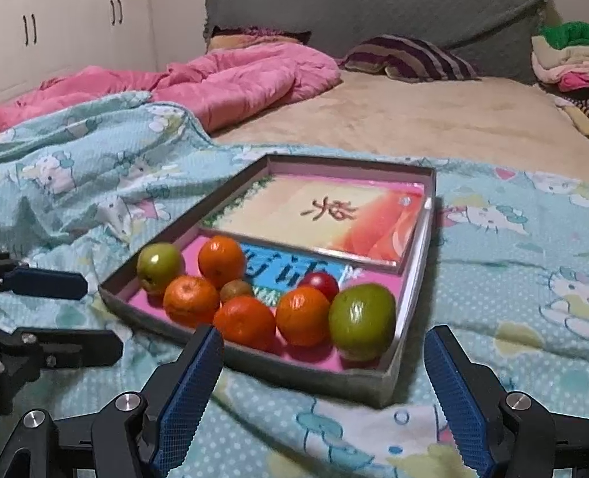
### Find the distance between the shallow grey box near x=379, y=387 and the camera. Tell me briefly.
I'd say 6.5 inches.

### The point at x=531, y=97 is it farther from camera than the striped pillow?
No

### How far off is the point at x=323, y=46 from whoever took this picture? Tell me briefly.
The depth is 74.3 inches.

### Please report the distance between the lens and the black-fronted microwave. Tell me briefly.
This photo doesn't show any black-fronted microwave.

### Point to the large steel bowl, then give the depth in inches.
No large steel bowl in view, so I can't say.

